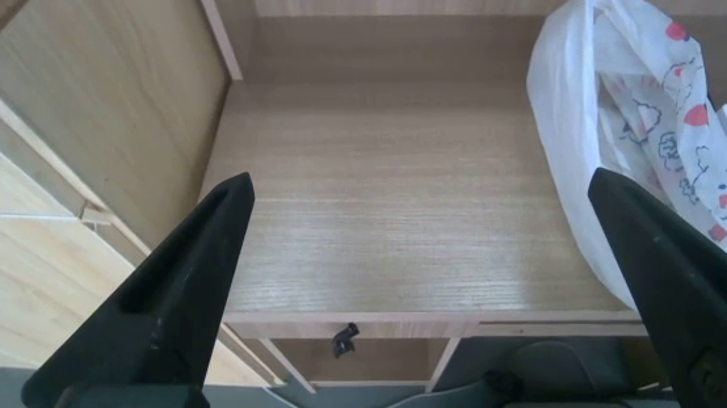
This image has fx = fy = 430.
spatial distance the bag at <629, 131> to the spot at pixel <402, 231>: 31.6 cm.
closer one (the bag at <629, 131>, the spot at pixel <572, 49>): The spot at pixel <572, 49>.
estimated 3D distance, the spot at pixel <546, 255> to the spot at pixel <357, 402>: 74.5 cm.
